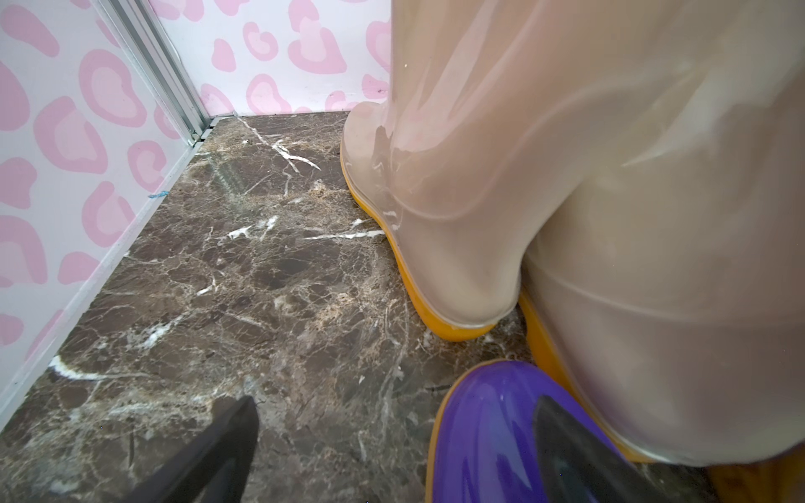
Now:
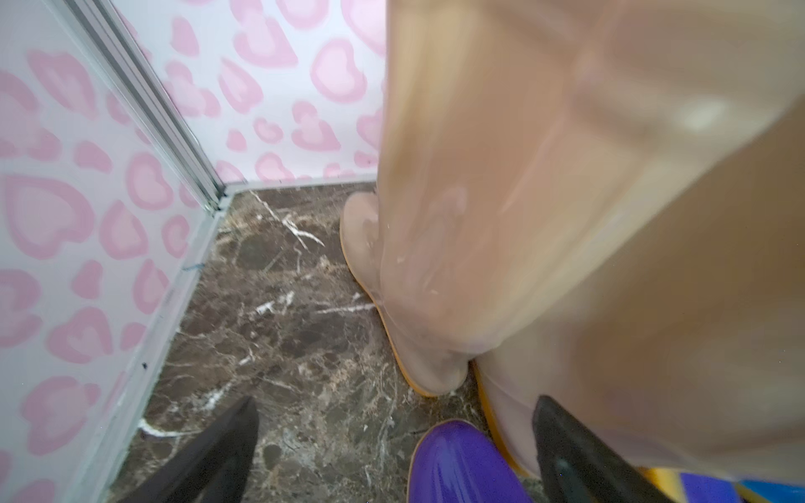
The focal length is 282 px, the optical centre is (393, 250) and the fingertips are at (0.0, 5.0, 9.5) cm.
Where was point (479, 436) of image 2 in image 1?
[544, 380]
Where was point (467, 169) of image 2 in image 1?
out of view
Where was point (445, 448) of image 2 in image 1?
[494, 399]
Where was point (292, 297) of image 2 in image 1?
[274, 222]
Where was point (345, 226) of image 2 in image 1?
[346, 143]
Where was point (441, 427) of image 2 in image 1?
[484, 369]
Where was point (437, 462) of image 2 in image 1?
[480, 421]
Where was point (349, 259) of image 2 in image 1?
[351, 178]
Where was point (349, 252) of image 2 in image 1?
[351, 168]
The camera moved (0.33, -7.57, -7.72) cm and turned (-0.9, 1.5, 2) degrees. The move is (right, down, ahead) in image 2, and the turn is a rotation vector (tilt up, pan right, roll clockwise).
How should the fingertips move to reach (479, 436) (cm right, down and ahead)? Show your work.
Match in image 1: (544, 380)
Lens distortion: small, but non-square pixels can throw off triangulation
Depth: about 20.9 cm
Right of the camera: about 6.4 cm
Down from the camera: about 12.9 cm
From the fingertips = (right, down, depth) - fingertips = (6.4, 12.9, 20.9) - (0.0, 5.0, 9.5) = (6.4, 7.9, 11.4) cm
Is that point where the fingertips would close? no
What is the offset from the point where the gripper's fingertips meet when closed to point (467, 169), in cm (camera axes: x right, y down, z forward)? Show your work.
Match in image 1: out of view, so can't triangulate
Depth: about 11.6 cm
Right of the camera: about 3.1 cm
Down from the camera: about -3.1 cm
From the fingertips = (right, down, depth) - fingertips = (3.1, -3.1, 11.6) - (0.0, 5.0, 9.5) = (3.1, -8.1, 2.1) cm
Is that point where the fingertips would close? no
